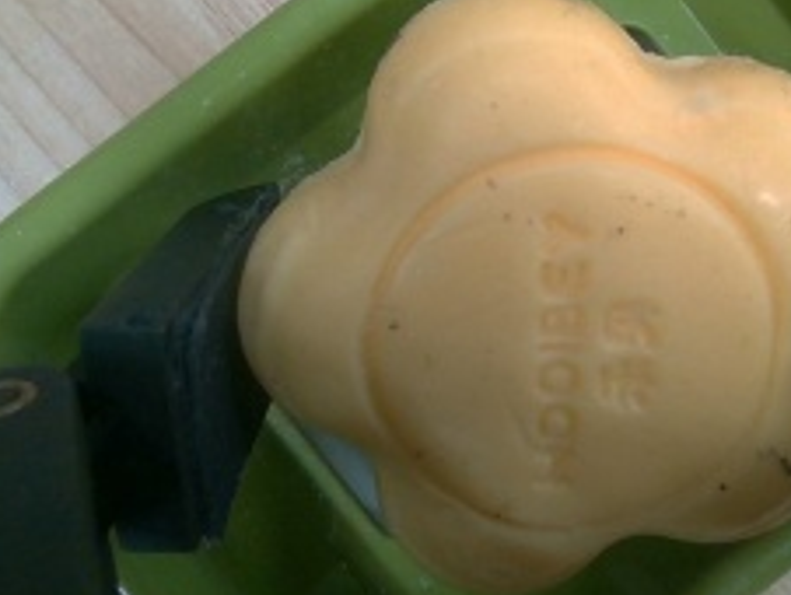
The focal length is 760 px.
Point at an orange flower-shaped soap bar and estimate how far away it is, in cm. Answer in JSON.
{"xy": [544, 285], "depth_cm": 6.1}
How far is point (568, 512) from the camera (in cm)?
6.6
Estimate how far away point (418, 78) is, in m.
0.065
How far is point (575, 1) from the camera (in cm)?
6.9
